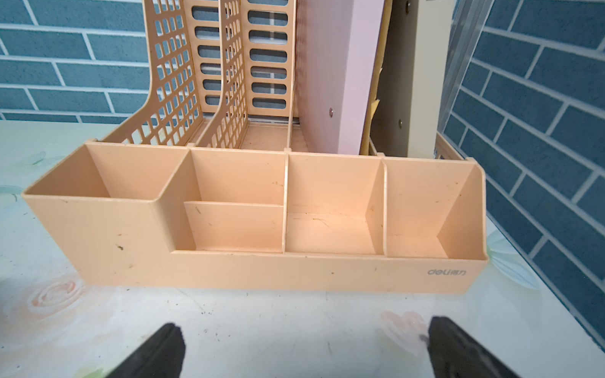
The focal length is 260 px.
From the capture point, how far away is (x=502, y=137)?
1.192 ft

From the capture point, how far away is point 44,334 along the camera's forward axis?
0.19 m

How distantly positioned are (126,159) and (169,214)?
0.259ft

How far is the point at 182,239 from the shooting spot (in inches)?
8.16

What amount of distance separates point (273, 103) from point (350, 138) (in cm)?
28.0

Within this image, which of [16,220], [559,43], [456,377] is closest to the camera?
[456,377]

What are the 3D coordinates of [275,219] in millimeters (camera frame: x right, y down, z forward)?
(-24, 25, 222)

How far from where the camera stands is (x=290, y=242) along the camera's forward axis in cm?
23.0

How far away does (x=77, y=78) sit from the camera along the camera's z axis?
0.43 meters

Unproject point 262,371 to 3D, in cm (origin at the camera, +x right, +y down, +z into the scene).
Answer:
(-2.9, 12.0, 18.3)

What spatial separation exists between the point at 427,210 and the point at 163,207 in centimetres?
22.7

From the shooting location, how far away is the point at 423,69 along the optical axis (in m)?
0.18

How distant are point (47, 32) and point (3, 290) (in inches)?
15.52

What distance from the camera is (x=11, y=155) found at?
0.34 meters

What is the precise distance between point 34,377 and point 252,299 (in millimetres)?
148

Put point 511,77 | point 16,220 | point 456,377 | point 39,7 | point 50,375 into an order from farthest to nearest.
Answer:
point 39,7, point 511,77, point 16,220, point 50,375, point 456,377

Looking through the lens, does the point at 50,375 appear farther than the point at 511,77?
No

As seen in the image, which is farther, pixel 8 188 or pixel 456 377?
pixel 8 188

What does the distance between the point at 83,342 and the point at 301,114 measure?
33.9cm

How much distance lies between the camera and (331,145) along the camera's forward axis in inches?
9.65

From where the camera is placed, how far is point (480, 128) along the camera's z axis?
1.318 ft

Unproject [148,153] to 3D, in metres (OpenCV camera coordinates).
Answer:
(-0.132, -0.029, 0.215)

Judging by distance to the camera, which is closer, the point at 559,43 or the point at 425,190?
the point at 425,190
